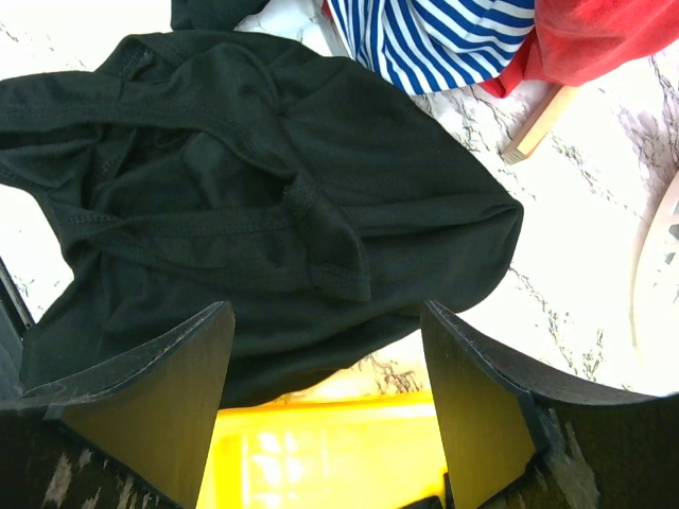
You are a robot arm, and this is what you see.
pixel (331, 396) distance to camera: 292 millimeters
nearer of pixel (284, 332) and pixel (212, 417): Pixel (212, 417)
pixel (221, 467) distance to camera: 242 millimeters
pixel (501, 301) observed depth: 307 millimeters
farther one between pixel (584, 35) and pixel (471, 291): Pixel (471, 291)
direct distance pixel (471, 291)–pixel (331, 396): 121 millimeters
